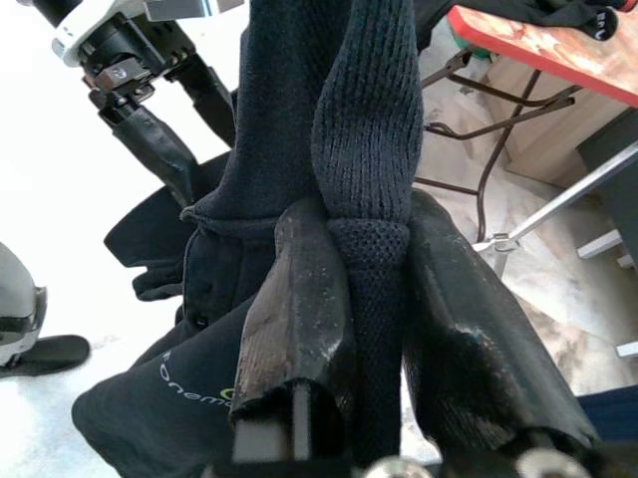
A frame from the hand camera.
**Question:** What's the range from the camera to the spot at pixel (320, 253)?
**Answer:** 6.7 cm.

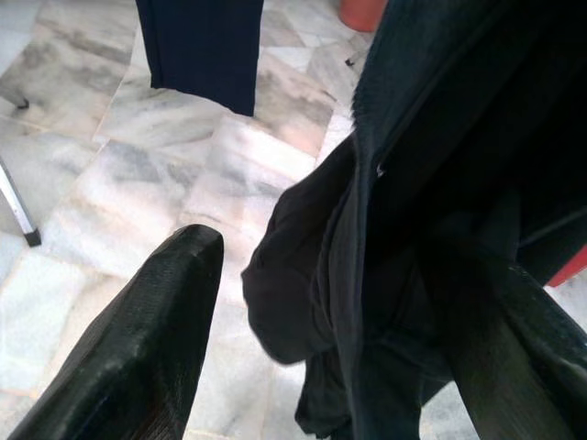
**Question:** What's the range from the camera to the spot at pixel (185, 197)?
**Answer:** 93.2 cm.

